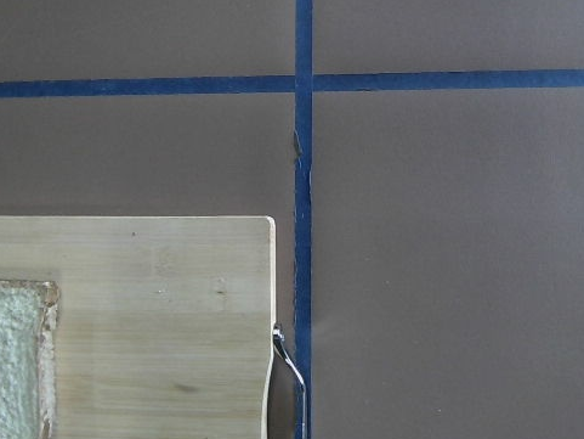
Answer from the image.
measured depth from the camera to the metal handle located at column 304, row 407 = 33.7 centimeters
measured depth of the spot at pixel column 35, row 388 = 34.3 centimeters
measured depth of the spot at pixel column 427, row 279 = 32.9 centimeters
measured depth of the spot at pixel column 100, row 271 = 34.0 centimeters
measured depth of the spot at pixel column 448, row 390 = 32.7 centimeters
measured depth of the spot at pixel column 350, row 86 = 33.4 centimeters
